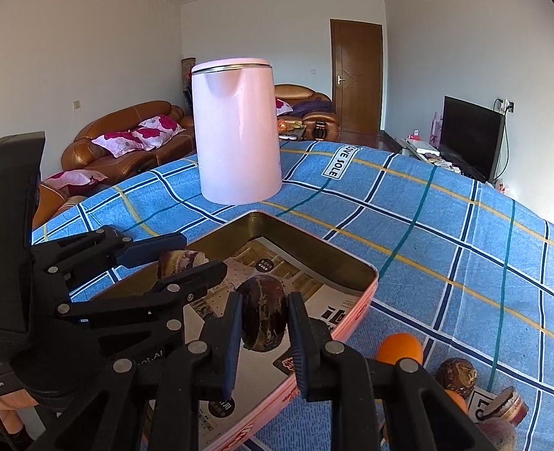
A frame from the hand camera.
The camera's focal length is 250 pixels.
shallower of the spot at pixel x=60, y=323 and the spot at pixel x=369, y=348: The spot at pixel x=60, y=323
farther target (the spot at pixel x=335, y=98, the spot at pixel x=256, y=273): The spot at pixel x=335, y=98
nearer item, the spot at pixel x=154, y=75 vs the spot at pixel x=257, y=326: The spot at pixel x=257, y=326
